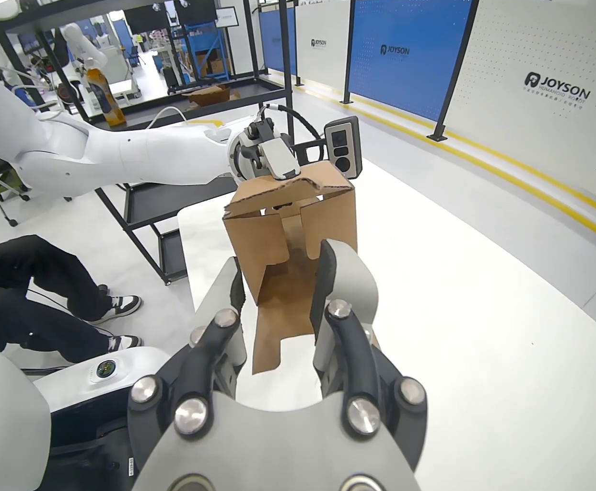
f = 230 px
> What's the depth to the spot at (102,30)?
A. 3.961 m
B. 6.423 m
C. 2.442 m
C
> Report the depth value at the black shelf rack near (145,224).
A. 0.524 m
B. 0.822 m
B
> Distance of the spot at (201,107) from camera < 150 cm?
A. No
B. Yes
B
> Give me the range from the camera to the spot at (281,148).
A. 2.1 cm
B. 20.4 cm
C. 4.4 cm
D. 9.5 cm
B
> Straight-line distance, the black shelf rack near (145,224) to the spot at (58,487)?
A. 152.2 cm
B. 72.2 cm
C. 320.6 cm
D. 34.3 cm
B
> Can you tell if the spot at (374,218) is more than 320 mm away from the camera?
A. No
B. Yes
B
